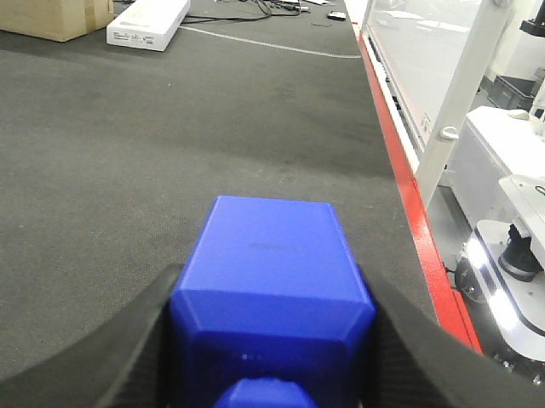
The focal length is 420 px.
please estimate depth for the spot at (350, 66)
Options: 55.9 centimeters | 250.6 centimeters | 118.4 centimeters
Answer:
118.4 centimeters
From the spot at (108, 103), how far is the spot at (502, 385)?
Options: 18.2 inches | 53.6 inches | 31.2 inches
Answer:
31.2 inches
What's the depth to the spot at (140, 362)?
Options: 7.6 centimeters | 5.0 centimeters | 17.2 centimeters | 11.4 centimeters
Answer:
7.6 centimeters
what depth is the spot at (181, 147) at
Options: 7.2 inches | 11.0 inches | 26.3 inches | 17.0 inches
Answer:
26.3 inches
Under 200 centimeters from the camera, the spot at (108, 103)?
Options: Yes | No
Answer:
Yes
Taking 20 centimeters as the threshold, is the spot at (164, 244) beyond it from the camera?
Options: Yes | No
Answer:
Yes
